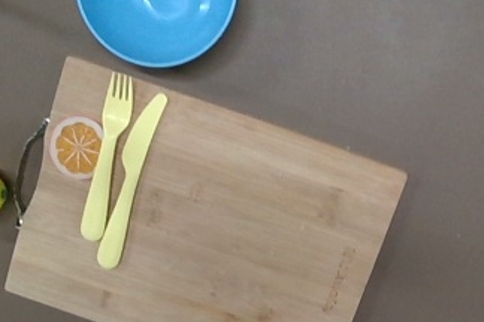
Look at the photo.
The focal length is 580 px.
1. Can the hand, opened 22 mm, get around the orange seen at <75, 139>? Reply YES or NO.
NO
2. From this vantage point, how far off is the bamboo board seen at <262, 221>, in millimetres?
about 546 mm
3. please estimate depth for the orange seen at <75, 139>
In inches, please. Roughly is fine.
about 21 in
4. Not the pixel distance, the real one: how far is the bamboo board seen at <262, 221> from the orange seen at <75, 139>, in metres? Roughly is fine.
about 0.19 m
